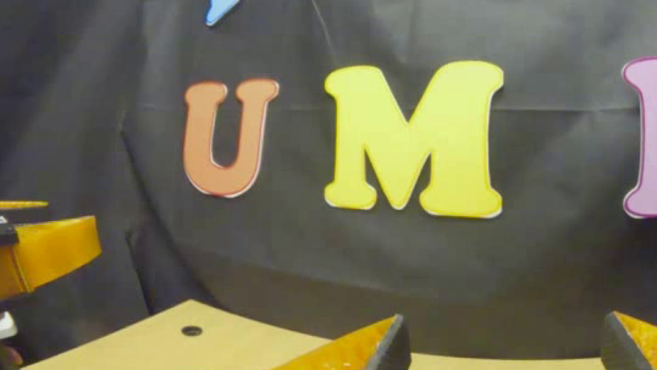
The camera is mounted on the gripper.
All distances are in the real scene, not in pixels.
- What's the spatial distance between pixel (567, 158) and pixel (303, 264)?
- Somewhere around 581 millimetres.
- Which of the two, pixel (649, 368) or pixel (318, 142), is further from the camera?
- Pixel (318, 142) is the farther one.
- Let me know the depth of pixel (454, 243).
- The camera is 692 millimetres from pixel (454, 243).
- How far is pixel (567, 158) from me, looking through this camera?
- About 566 millimetres from the camera.
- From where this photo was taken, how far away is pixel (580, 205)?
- 559 millimetres or so.
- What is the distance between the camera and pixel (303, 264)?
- It's roughly 837 millimetres from the lens.
